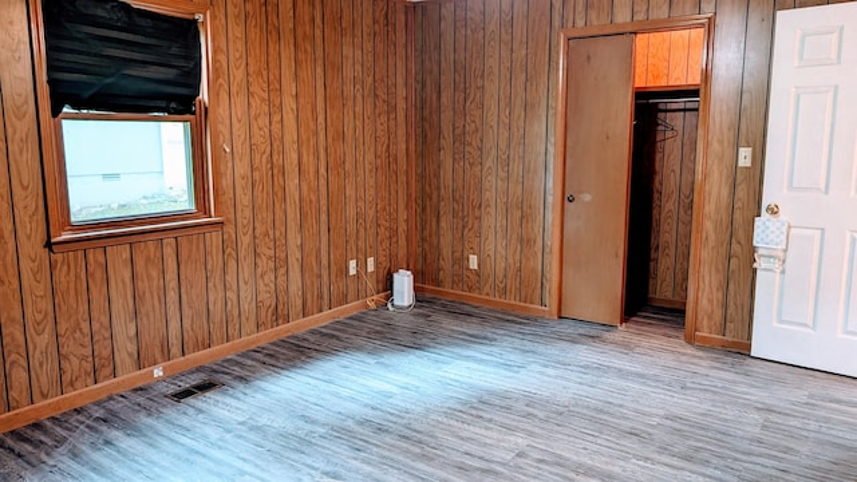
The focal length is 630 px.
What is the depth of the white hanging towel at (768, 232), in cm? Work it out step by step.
Endpoints: (753, 232), (788, 232)
True size ≈ 19.5 cm
Apparent size = 788 − 753 = 35 px
Depth = focal length × true size ÷ apparent size = 630 × 19.5 ÷ 35 = 351.0 cm
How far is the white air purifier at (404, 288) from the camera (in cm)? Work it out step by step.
Endpoints: (403, 269), (402, 308)
True size ≈ 30.4 cm
Apparent size = √((403 − 402)² + (308 − 269)²) = 39 px
Depth = focal length × true size ÷ apparent size = 630 × 30.4 ÷ 39 = 491.1 cm
